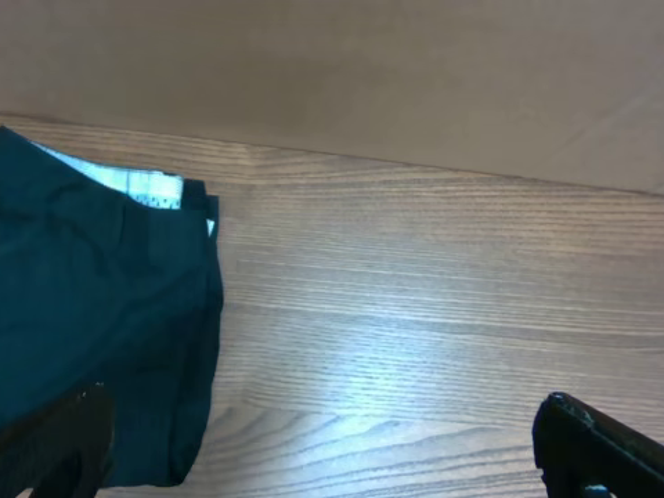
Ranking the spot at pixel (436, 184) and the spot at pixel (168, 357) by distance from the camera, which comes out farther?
spot at pixel (436, 184)

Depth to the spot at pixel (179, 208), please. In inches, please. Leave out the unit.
14.5

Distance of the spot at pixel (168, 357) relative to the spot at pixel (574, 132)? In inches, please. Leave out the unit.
15.4

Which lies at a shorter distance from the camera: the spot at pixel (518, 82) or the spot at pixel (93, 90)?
spot at pixel (518, 82)

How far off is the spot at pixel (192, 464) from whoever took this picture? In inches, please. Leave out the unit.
14.6

